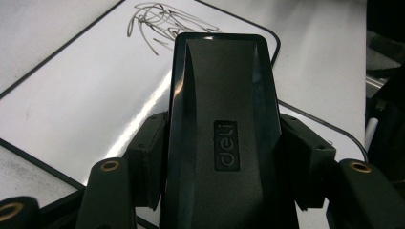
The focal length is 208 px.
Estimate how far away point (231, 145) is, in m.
0.07
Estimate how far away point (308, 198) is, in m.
0.07
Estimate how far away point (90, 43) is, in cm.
17.3
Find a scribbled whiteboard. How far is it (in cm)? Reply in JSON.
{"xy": [72, 96], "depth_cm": 14.8}
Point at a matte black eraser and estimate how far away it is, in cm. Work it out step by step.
Pixel: (221, 129)
Edges: (169, 130), (279, 130)
Size in the image = 279 - 169 = 110 px
Actual size ≈ 4.2 cm
Distance = focal length · actual size / size in the image = 208 · 4.2 / 110 = 7.9 cm
